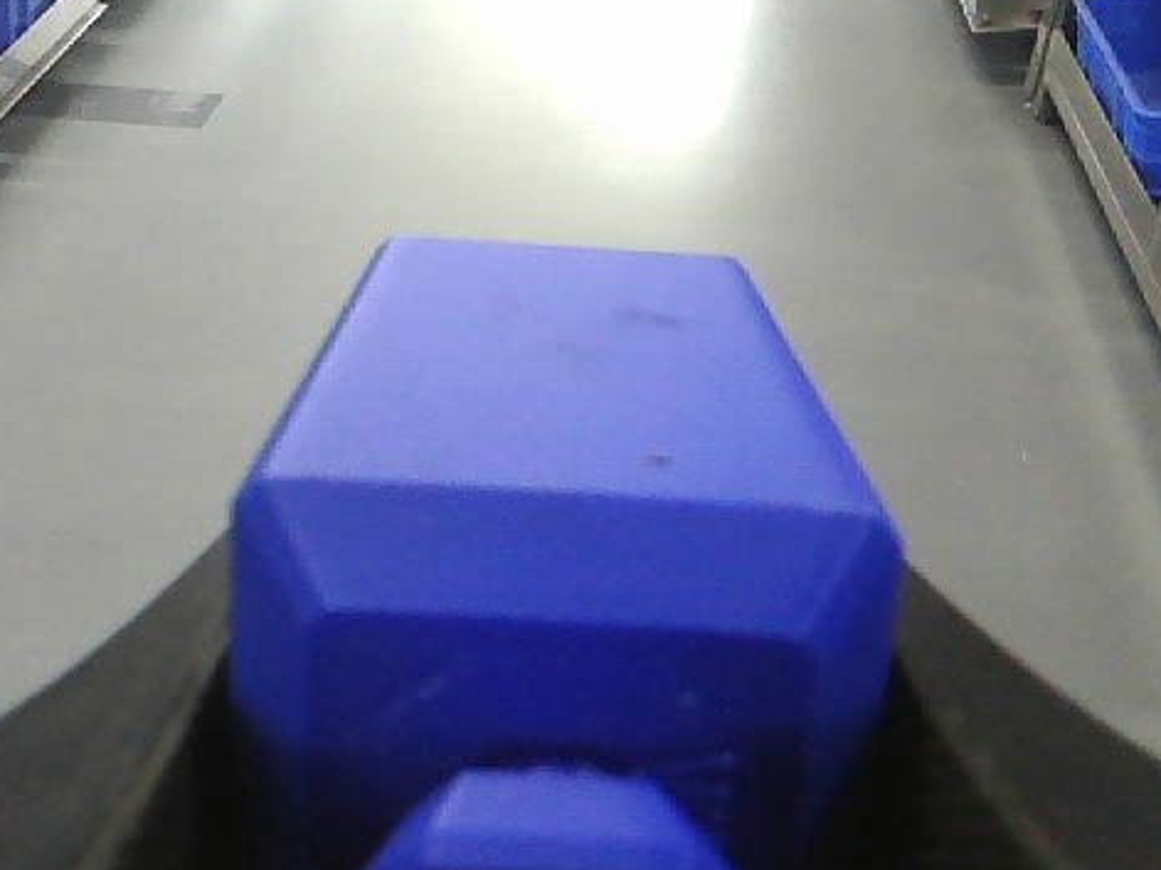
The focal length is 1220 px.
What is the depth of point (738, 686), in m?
0.08
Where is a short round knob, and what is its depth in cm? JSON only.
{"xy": [558, 841], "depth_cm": 7.2}
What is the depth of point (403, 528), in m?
0.08
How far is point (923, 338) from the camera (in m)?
1.76
